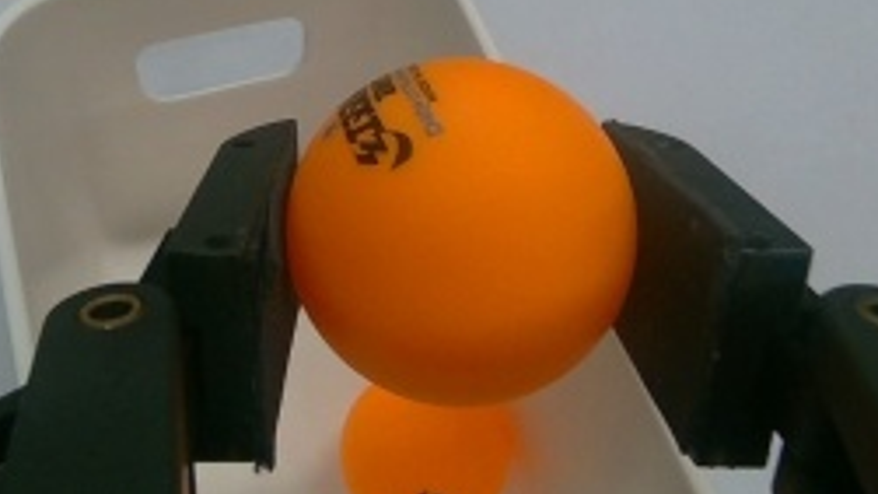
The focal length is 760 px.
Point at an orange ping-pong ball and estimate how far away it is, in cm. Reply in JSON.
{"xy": [463, 229], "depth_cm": 7.9}
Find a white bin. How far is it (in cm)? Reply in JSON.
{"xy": [75, 131], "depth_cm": 18.1}
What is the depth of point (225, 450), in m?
0.081
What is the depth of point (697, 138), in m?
0.269
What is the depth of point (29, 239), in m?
0.143
